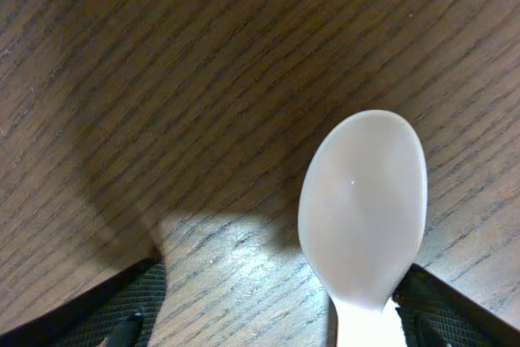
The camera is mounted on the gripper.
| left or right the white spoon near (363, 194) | Right. |
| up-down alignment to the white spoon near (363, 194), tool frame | 34mm up. |
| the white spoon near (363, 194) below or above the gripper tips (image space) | Above. |
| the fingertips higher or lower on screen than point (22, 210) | Lower. |
